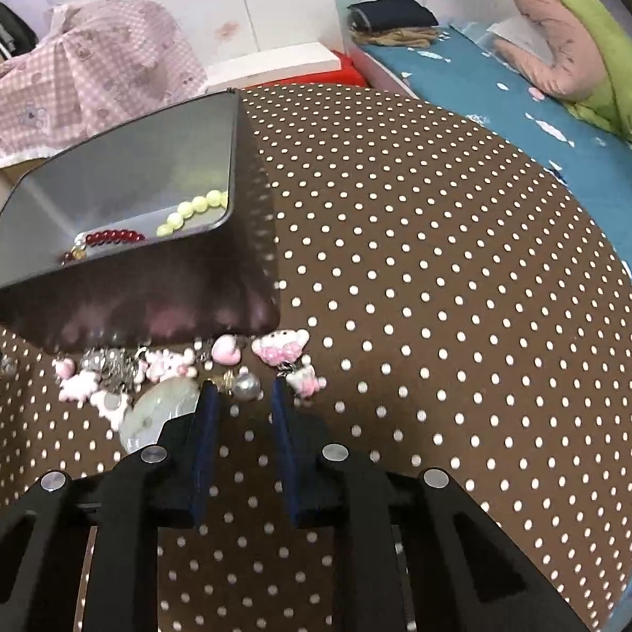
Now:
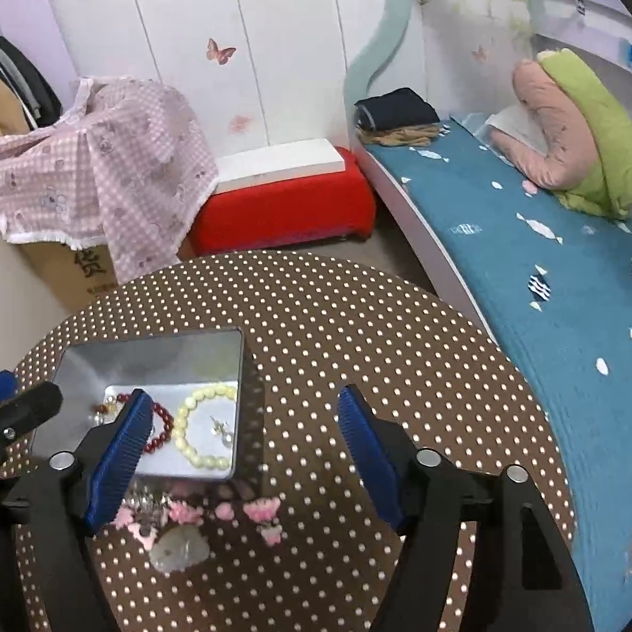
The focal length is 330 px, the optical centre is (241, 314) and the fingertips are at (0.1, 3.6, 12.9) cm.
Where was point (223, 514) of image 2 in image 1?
[224, 354]
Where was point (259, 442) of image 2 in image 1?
[271, 253]
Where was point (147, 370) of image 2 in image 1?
[123, 206]
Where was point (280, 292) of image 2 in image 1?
[282, 113]
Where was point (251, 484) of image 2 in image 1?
[265, 300]
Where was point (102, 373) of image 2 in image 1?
[72, 219]
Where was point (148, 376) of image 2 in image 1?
[124, 212]
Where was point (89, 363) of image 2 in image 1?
[55, 204]
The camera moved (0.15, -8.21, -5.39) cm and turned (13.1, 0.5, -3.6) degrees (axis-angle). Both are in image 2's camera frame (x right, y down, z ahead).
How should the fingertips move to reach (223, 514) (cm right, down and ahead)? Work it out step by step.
Match in image 1: (224, 354)
Lens distortion: too large to triangulate
Depth by eye: about 18.3 cm
Right of the camera: about -1.1 cm
Down from the camera: about 12.8 cm
From the fingertips = (right, down, depth) - fingertips = (-1.1, 12.8, 18.3) - (0.1, 3.6, 12.9) = (-1.2, 9.2, 5.4) cm
Would the fingertips close on that exact spot? no
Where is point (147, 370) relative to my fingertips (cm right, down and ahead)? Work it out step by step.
Match in image 1: (123, 206)
Lens distortion: too large to triangulate
Depth by eye: about 25.1 cm
Right of the camera: about -7.5 cm
Down from the camera: about 4.5 cm
From the fingertips = (right, down, depth) - fingertips = (-7.5, 4.5, 25.1) - (0.1, 3.6, 12.9) = (-7.6, 0.9, 12.2) cm
Would the fingertips close on that exact spot? no
